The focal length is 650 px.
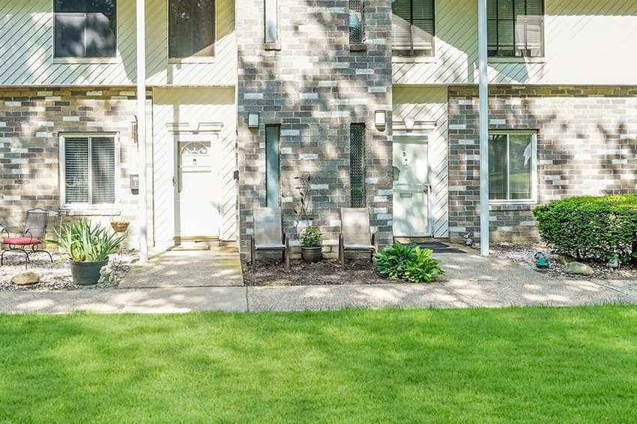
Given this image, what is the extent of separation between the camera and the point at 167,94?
519 inches

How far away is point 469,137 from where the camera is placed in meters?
14.4

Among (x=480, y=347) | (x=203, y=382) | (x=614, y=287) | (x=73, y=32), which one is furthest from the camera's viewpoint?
(x=73, y=32)

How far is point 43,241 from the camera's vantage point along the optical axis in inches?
459

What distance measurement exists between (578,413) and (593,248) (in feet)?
21.6

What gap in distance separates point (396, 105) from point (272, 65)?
137 inches

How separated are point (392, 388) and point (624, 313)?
3859 mm

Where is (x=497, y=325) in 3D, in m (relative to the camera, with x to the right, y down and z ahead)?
(1.80, 1.15, 7.13)

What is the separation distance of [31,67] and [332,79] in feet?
20.4

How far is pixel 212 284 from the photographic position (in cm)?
935

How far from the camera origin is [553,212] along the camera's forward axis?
11319 millimetres

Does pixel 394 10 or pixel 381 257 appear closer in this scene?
pixel 381 257

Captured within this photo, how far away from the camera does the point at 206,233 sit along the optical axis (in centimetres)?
1356

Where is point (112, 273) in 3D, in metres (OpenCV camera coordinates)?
(-3.19, 0.93, 9.79)

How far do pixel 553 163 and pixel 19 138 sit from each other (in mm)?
11377

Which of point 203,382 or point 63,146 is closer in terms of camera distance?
point 203,382

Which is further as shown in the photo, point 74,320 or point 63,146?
point 63,146

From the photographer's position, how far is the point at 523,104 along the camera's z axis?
580 inches

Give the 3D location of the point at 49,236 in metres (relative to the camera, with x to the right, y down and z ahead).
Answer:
(-5.52, 0.48, 12.84)

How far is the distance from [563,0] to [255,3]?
7163mm

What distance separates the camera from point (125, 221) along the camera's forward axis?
13.0 metres

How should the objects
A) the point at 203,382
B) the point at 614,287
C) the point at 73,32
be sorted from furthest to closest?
the point at 73,32 → the point at 614,287 → the point at 203,382

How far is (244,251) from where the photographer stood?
39.2ft
